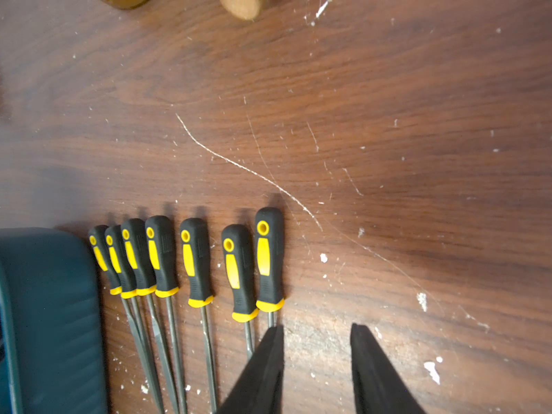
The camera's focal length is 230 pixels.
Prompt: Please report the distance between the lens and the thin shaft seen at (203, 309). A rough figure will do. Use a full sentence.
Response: The scene depth at the thin shaft seen at (203, 309) is 7 in.

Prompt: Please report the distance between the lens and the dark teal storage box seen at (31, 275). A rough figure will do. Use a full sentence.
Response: The scene depth at the dark teal storage box is 8 in.

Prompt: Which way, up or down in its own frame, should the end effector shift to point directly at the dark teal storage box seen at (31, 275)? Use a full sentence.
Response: To aim directly at the dark teal storage box seen at (31, 275), the end effector must shift, in its own frame, down.

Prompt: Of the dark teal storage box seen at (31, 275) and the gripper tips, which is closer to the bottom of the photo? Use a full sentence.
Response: The gripper tips are closer to the bottom edge than the dark teal storage box seen at (31, 275).

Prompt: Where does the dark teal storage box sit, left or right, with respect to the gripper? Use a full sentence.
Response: For alignment with the dark teal storage box, the direction of travel is left.

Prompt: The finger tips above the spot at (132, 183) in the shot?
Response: No.

